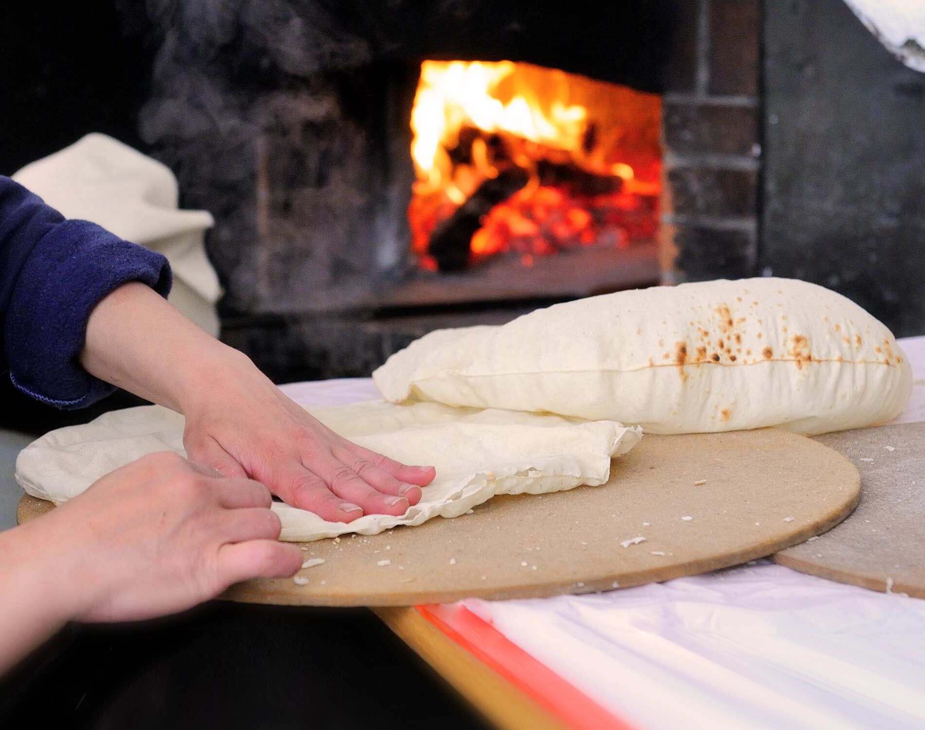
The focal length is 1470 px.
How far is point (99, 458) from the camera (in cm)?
100.6
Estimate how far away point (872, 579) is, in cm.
84.3
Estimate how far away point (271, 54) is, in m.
1.905
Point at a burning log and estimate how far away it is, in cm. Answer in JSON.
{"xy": [471, 219], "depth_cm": 228.6}
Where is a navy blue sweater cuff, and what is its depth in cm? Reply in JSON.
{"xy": [68, 307], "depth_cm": 106.7}
